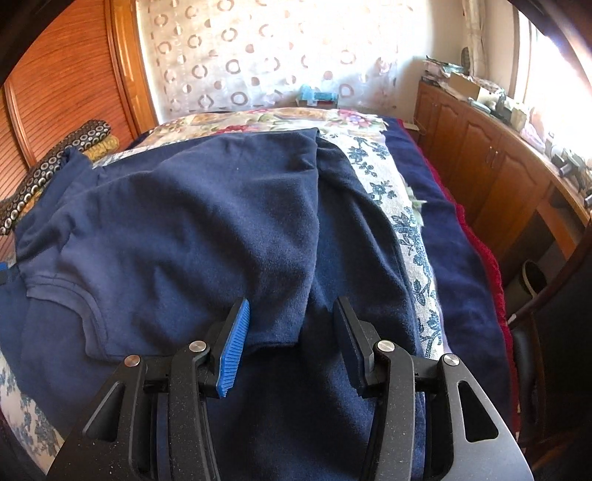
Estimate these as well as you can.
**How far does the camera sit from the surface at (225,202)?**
159 millimeters

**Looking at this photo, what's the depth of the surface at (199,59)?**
1361 millimeters

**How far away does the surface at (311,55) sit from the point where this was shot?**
1350 millimeters

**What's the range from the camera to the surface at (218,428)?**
82 millimeters

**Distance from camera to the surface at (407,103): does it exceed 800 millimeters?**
Yes

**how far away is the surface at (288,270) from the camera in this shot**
125 millimeters

